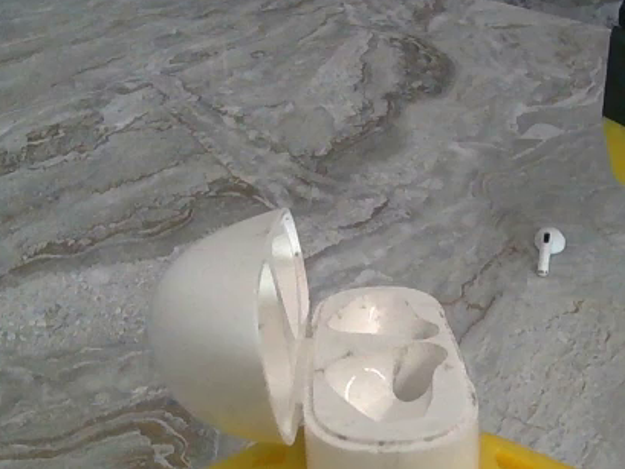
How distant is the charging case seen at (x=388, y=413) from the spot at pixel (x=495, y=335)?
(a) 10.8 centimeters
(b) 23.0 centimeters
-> b
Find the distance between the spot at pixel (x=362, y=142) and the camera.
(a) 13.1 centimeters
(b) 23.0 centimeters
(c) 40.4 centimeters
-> c
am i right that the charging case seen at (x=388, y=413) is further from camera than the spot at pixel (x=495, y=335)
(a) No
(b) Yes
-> a
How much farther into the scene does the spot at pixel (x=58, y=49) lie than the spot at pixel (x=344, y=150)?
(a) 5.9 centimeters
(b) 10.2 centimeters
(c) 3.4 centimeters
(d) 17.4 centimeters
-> b
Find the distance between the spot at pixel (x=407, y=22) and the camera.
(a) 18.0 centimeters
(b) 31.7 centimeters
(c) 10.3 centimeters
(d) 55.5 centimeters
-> d
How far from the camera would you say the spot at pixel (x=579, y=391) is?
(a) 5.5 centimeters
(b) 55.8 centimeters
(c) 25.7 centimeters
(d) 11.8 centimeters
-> c
